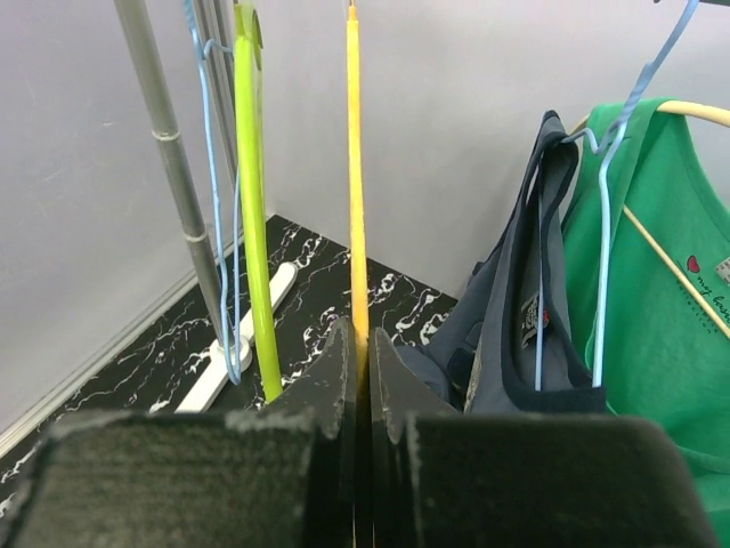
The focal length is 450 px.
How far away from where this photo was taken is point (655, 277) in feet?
1.154

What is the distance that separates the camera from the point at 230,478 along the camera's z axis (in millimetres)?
32

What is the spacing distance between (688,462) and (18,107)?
0.695 metres

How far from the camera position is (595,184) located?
373mm

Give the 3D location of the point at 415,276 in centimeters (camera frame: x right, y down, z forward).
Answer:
(8.1, -0.4, 78.3)

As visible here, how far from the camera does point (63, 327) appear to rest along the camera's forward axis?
24.57 inches

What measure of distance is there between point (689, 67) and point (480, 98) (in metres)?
0.197

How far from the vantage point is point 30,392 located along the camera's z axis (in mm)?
598

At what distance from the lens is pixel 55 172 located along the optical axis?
529 millimetres

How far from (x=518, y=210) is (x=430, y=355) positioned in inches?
10.77

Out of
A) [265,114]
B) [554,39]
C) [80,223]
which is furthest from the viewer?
[265,114]

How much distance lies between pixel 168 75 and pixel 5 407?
488mm

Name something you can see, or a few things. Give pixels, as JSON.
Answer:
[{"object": "thin blue wire hanger", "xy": [605, 241]}, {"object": "yellow hanger", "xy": [355, 171]}]

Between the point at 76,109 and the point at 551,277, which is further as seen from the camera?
the point at 76,109

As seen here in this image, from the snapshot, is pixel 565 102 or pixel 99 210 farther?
pixel 99 210

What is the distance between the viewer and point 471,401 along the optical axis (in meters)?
0.498

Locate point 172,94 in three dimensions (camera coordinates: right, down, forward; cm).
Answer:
(-27.8, -26.1, 62.5)

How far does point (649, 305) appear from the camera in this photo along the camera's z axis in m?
0.363
